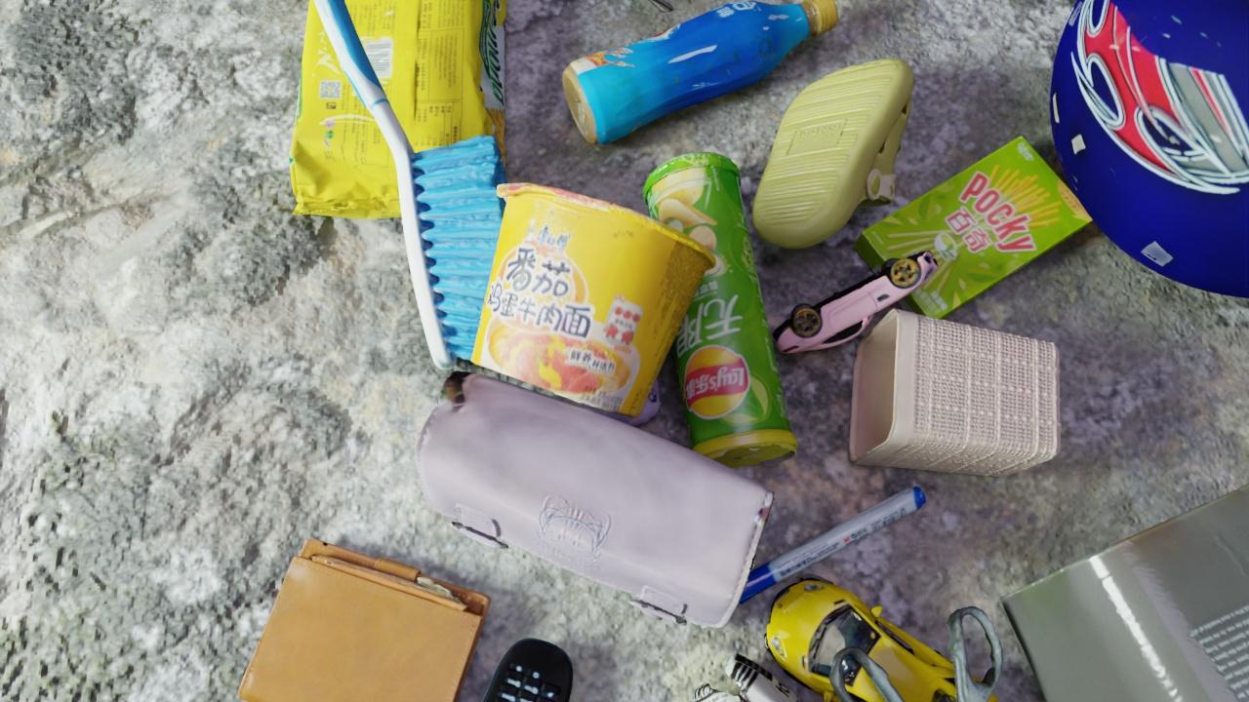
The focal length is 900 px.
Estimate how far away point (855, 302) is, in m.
0.600
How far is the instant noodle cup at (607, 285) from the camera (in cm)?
54.8
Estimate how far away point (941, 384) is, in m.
0.549
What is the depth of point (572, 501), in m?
0.492
